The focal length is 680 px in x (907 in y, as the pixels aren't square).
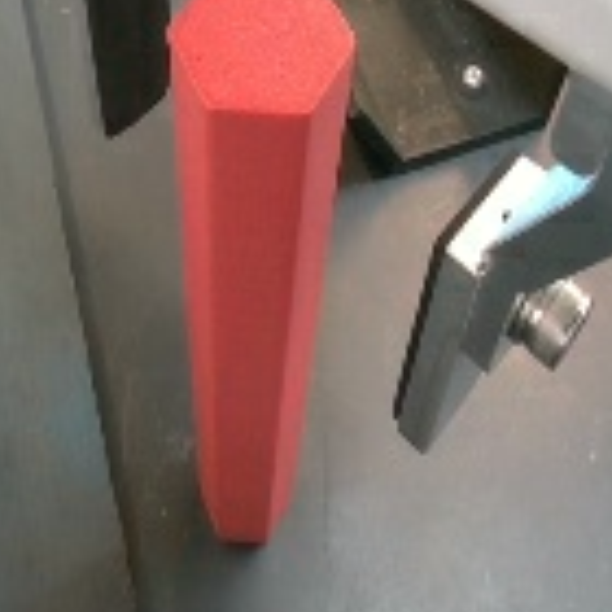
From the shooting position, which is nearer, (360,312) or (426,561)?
(426,561)

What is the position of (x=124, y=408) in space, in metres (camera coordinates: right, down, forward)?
(-0.069, 0.029, 0.253)

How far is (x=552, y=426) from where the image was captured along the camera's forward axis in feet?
0.87

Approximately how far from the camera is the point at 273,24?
4.79 inches

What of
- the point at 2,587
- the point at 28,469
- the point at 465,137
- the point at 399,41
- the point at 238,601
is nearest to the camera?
the point at 2,587

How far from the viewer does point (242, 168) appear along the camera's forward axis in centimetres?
12.0

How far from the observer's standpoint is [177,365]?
0.26 metres

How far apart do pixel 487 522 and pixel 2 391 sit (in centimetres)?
17.0

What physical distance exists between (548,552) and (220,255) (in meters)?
0.17

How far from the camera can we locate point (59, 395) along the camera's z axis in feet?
0.74

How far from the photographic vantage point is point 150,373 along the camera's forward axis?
260 mm

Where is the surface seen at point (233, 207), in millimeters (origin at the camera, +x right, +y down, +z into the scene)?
(-13, -13, 126)

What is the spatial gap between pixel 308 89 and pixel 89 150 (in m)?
0.22

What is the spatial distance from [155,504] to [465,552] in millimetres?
110

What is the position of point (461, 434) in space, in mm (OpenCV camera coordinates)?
(57, 37, 261)

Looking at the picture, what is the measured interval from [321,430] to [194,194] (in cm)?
13.8

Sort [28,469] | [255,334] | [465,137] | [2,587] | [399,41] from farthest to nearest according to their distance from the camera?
1. [399,41]
2. [465,137]
3. [28,469]
4. [2,587]
5. [255,334]

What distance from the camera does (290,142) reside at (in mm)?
116

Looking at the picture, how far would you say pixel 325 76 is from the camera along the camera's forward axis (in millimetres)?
117

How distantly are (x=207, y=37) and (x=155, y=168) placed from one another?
194mm

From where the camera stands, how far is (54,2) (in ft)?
1.15

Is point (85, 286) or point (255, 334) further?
point (85, 286)

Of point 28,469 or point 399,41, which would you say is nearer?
point 28,469
